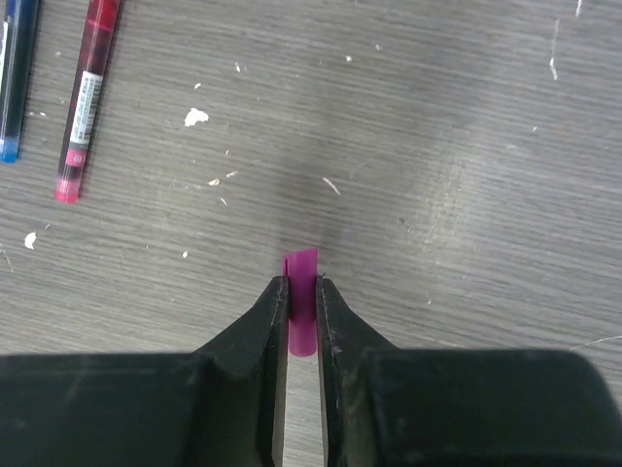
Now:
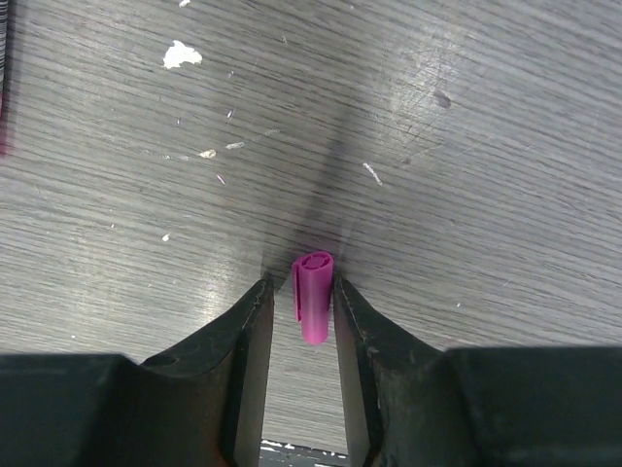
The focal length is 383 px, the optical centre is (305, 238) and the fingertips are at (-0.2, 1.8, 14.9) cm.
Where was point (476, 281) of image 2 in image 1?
[438, 276]
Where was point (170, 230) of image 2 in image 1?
[188, 246]
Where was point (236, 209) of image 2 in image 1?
[235, 224]
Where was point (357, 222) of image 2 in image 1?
[326, 227]
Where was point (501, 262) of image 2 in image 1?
[454, 254]
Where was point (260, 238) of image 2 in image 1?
[255, 248]
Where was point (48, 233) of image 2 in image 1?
[101, 258]
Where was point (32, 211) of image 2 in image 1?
[93, 239]
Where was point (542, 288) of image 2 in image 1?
[499, 278]
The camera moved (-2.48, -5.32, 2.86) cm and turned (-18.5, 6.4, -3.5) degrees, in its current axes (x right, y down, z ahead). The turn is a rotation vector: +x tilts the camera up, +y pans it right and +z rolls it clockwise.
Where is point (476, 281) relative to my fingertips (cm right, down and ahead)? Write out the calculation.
Same point in image 1: (438, 276)
Lens distortion: small
Without the rotation = (438, 276) rotated by (18.5, -6.4, 3.5) degrees = (394, 158)
Parallax in y = 158 - 281 = -123 px
Pixels from centre = 158 - 238 = -80 px
Depth = (focal length * move down - pixels from centre * move ahead) / parallax = (383 * (-5.32) - (-80) * 2.86) / (-123) = (-2037.56 - (-228.8)) / (-123) = -1808.76 / (-123) = 14.7 cm
Right of the camera = (x - centre x) * depth / focal length = (476 - 305) * 14.7 / 383 = 6.6 cm
Down from the camera = (y - centre y) * depth / focal length = (281 - 238) * 14.7 / 383 = 1.7 cm
Offset = (right, down, depth) - fingertips = (6.6, 1.7, 14.7) - (-0.2, 1.8, 14.9) = (6.8, -0.1, -0.2) cm
Would the fingertips close on that exact spot? no
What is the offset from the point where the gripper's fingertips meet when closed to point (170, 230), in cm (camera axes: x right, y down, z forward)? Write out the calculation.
Same point in image 1: (188, 246)
Lens distortion: small
Without the rotation = (188, 246) rotated by (18.5, -6.4, 3.5) degrees = (135, 107)
Parallax in y = 107 - 230 = -123 px
Pixels from centre = 107 - 238 = -131 px
Depth = (focal length * move down - pixels from centre * move ahead) / parallax = (383 * (-5.32) - (-131) * 2.86) / (-123) = (-2037.56 - (-374.66)) / (-123) = -1662.9 / (-123) = 13.5 cm
Right of the camera = (x - centre x) * depth / focal length = (170 - 305) * 13.5 / 383 = -4.8 cm
Down from the camera = (y - centre y) * depth / focal length = (230 - 238) * 13.5 / 383 = -0.3 cm
Offset = (right, down, depth) - fingertips = (-4.8, -0.3, 13.5) - (-0.2, 1.8, 14.9) = (-4.6, -2.1, -1.4) cm
Would the fingertips close on that exact spot? no
